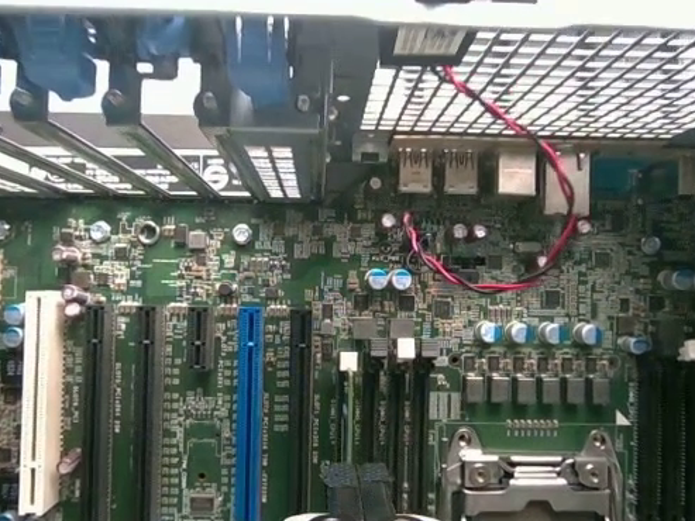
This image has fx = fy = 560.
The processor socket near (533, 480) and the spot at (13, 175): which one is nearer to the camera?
The spot at (13, 175)
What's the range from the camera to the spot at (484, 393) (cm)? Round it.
23 cm
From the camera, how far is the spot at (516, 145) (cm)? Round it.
21 cm
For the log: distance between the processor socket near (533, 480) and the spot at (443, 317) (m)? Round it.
0.08 m
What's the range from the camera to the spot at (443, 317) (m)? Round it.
0.23 m
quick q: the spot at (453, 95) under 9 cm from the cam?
No
